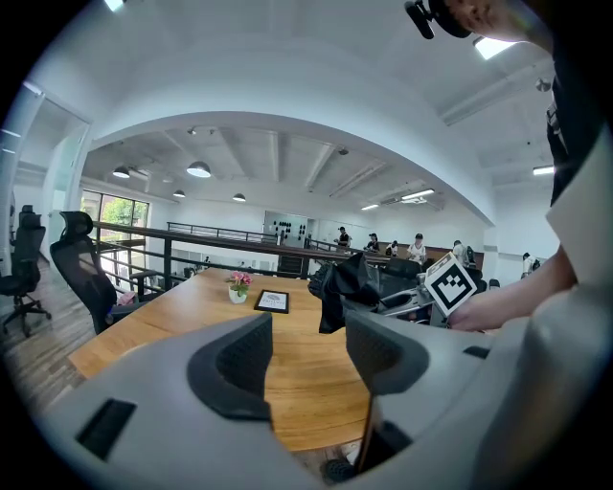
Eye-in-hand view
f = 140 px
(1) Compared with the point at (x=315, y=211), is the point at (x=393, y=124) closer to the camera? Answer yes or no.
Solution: yes
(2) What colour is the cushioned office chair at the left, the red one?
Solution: Black
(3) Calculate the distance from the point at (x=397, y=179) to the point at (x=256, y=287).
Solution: 5.11 m
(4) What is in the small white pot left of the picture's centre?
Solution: Pink flowers
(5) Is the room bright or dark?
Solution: Bright
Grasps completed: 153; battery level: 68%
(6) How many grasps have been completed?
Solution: 153 grasps have been completed.
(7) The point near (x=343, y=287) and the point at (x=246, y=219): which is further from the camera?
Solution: the point at (x=246, y=219)
